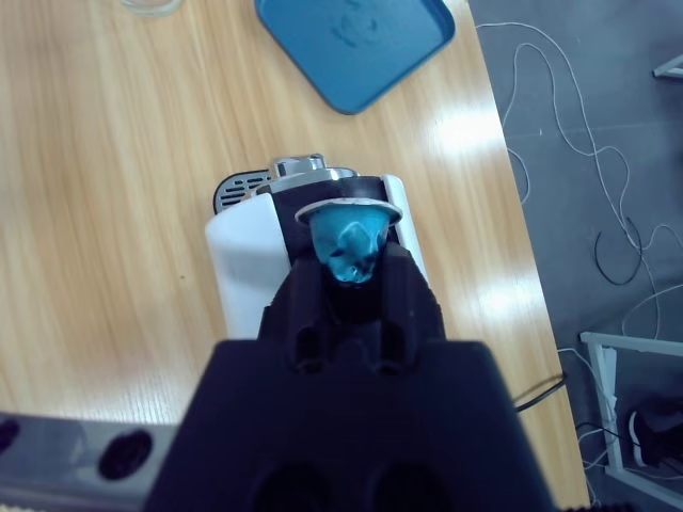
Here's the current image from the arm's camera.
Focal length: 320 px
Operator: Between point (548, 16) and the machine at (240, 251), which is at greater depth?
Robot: point (548, 16)
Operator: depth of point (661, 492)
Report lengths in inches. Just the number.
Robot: 53.1
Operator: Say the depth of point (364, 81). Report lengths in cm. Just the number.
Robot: 38.1
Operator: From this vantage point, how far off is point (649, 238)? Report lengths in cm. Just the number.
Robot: 184.1
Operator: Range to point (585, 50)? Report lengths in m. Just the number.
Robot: 1.769
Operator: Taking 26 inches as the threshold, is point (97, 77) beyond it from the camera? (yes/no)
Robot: no
